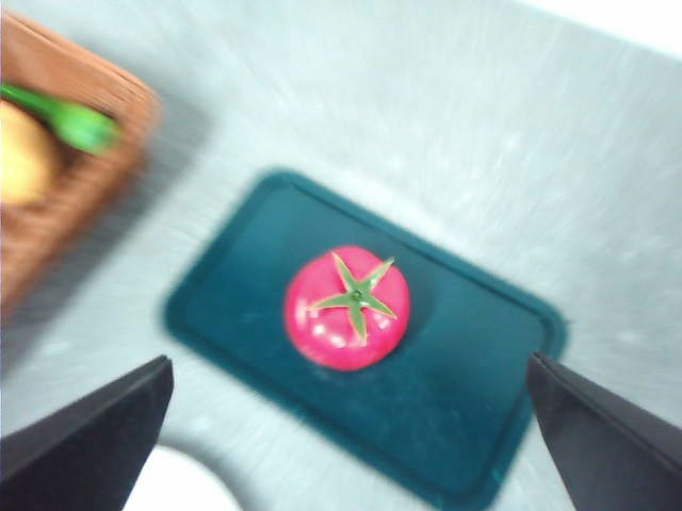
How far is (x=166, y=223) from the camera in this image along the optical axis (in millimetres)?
398

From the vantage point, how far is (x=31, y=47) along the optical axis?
15.44 inches

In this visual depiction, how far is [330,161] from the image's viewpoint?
0.418 metres

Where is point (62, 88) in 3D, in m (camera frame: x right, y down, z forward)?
(-0.243, -0.140, 0.408)

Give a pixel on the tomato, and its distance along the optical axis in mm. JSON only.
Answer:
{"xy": [346, 312], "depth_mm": 293}

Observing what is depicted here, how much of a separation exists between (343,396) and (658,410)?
216 millimetres

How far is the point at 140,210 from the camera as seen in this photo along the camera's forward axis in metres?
0.404

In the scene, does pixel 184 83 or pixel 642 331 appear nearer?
pixel 642 331

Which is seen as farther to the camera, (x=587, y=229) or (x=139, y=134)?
(x=587, y=229)

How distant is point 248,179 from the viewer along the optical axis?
41.3 cm

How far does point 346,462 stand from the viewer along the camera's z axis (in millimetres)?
323

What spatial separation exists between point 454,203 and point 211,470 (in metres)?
0.269

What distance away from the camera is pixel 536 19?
0.473 m

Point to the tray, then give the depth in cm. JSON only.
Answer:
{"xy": [468, 425], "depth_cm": 32.6}

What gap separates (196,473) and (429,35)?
42.8 centimetres

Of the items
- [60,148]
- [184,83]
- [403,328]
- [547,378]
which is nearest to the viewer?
[547,378]

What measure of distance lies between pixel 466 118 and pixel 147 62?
308 millimetres

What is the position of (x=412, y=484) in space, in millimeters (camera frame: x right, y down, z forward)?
(41, 150, 314)

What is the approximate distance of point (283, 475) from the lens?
32.1cm
